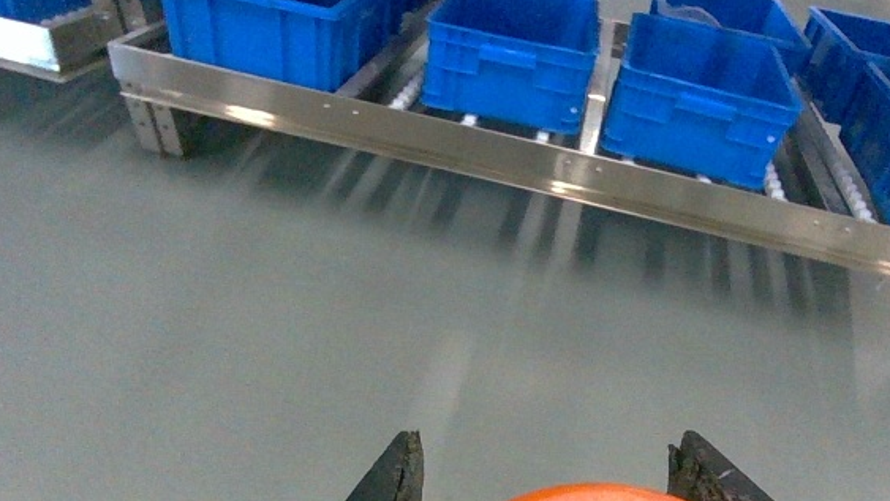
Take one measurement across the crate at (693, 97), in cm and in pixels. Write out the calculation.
Real size ≈ 32.4 cm
Edges: (618, 77), (792, 124)
Size in pixels = √((792 − 618)² + (124 − 77)²) = 180 px
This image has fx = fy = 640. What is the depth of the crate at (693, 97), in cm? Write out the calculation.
Distance from the camera = focal length × real size ÷ size in pixels = 640 × 32.4 ÷ 180 = 115.2 cm
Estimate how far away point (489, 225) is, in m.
1.584
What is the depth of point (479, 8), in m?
1.528
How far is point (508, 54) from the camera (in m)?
1.174
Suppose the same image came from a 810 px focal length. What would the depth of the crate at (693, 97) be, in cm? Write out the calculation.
Distance from the camera = focal length × real size ÷ size in pixels = 810 × 32.4 ÷ 180 = 145.8 cm
